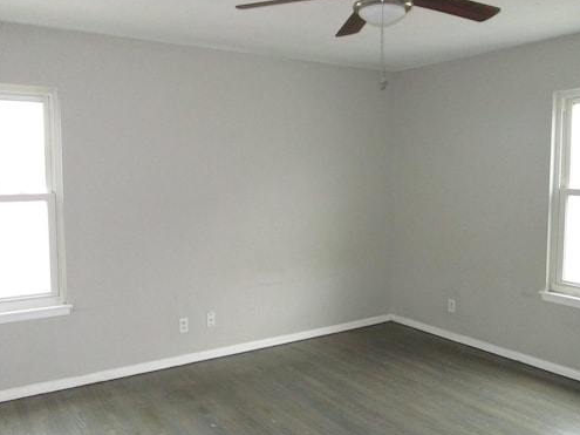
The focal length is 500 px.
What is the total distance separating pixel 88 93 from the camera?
344 centimetres

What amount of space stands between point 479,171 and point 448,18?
152cm

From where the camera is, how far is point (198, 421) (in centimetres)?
304

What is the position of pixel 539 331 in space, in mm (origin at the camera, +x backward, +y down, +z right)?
(-3833, 867, 1906)

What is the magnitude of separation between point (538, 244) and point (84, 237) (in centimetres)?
333

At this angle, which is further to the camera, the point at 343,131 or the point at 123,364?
the point at 343,131

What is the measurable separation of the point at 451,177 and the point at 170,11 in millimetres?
2739

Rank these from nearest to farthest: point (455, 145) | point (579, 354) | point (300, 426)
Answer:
point (300, 426) → point (579, 354) → point (455, 145)

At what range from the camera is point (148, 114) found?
367 centimetres

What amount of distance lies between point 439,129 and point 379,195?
86cm

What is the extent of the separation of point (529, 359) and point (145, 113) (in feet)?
11.4

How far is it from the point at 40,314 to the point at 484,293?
11.2ft

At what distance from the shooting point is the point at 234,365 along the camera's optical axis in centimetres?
394

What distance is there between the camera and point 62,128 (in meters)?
3.38

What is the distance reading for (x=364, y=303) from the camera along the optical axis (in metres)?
4.94

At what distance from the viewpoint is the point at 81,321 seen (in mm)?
3527

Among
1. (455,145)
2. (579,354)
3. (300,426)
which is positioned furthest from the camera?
(455,145)

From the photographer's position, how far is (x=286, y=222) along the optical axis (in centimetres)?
438

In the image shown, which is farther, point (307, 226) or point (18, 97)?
point (307, 226)

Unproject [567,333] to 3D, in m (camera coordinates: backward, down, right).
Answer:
(-3.65, 0.84, 2.02)

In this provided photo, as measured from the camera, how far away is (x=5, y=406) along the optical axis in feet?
10.6

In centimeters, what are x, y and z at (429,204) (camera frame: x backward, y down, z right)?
(-467, -12, 130)

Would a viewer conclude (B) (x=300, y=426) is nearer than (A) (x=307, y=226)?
Yes
